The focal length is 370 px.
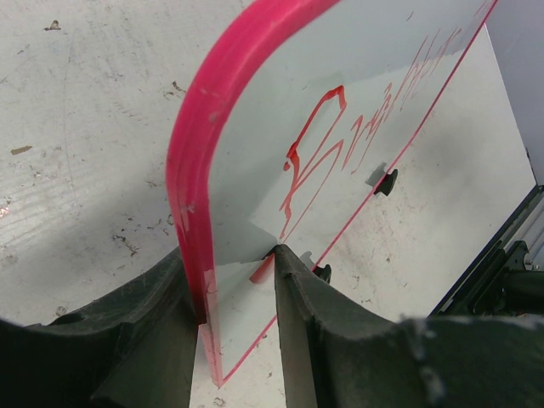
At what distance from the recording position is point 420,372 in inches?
1.24

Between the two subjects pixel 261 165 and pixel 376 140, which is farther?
pixel 376 140

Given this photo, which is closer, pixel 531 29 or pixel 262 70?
pixel 262 70

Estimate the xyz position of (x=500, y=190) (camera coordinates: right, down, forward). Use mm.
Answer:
(364, -21, 609)

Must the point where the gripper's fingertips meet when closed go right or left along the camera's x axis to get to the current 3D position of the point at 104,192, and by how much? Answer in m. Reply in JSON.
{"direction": "left", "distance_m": 0.106}

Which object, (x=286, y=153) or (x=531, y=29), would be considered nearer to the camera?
(x=286, y=153)

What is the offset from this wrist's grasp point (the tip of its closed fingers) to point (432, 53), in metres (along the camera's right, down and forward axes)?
(0.097, -0.097, 0.047)

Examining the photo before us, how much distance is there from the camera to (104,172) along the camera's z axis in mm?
257

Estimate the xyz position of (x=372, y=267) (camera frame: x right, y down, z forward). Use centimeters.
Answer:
(11.1, 7.1, 41.6)

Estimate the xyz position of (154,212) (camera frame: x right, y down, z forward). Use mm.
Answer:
(-90, 7, 276)

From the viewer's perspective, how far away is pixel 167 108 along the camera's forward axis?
29.1 cm

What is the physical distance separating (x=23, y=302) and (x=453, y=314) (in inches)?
19.20

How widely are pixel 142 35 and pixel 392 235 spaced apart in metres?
0.336

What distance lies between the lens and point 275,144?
0.089 metres

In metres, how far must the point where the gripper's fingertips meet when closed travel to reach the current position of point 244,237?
0.041

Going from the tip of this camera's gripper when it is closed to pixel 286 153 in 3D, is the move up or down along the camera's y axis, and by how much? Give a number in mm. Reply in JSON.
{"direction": "up", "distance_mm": 32}

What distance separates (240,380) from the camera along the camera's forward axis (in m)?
0.306

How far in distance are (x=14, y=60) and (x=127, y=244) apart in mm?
142

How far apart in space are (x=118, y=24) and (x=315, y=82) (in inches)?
9.77

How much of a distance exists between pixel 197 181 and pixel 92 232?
21.4cm

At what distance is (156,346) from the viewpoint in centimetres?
7.9

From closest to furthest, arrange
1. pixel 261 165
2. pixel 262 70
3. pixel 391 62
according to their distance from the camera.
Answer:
1. pixel 262 70
2. pixel 261 165
3. pixel 391 62

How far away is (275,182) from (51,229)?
0.197 metres

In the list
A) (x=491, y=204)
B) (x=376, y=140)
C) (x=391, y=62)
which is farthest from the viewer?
(x=491, y=204)

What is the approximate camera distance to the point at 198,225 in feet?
0.256

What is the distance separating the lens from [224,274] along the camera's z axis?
0.113 meters

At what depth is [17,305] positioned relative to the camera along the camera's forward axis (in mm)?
218
